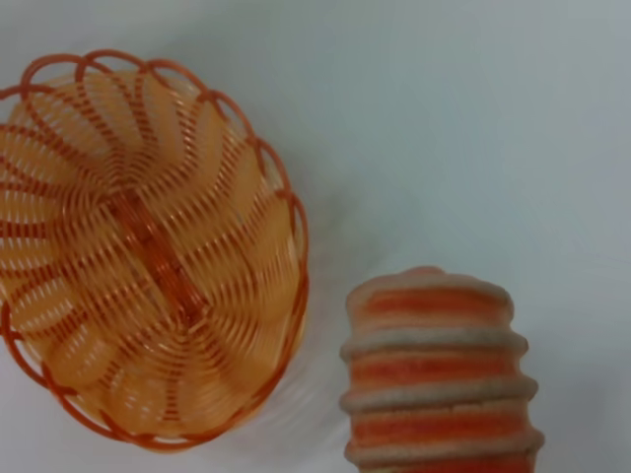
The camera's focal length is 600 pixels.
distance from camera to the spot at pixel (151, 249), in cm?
Roughly 27.4 cm

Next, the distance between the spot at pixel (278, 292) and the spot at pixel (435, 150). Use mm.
Roughly 110 mm

